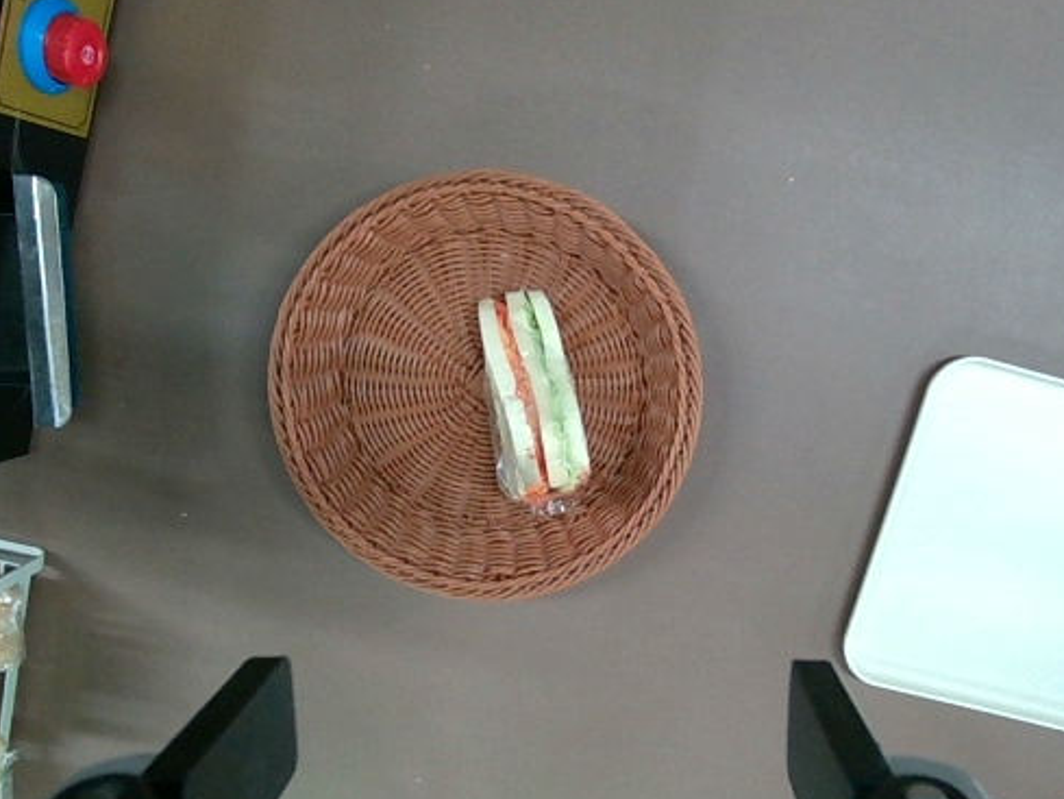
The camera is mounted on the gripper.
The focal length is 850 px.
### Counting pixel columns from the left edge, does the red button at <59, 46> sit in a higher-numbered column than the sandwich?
no

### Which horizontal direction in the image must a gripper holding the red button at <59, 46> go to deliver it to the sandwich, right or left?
right

